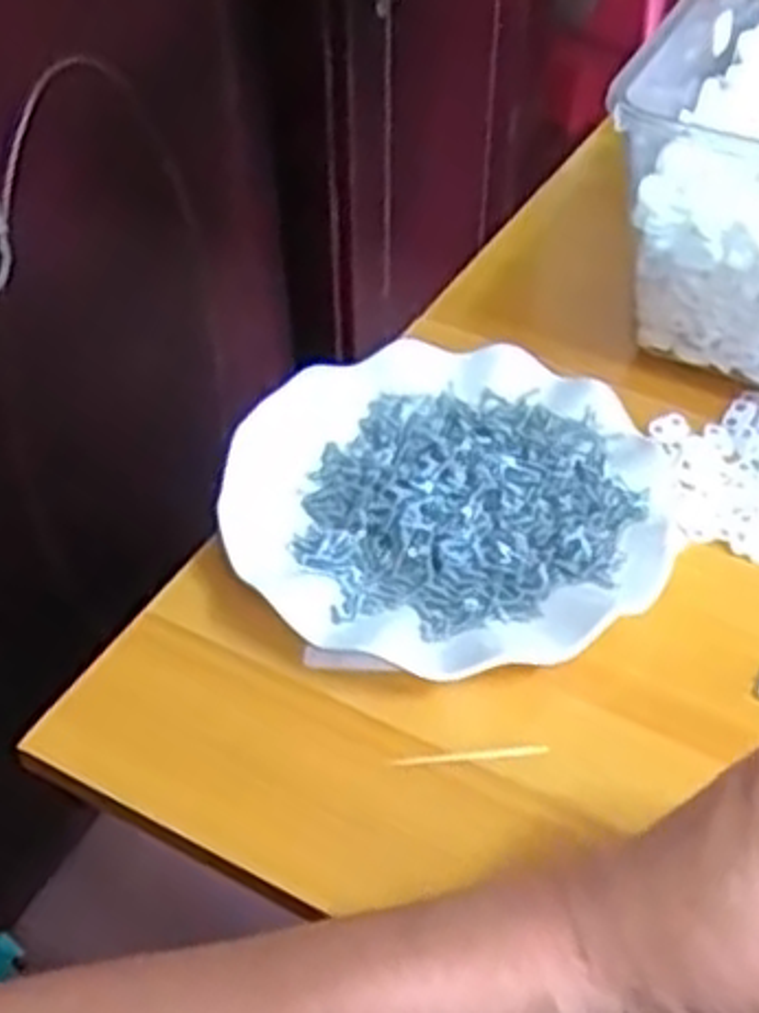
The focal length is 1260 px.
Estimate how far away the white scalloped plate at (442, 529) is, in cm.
53.7
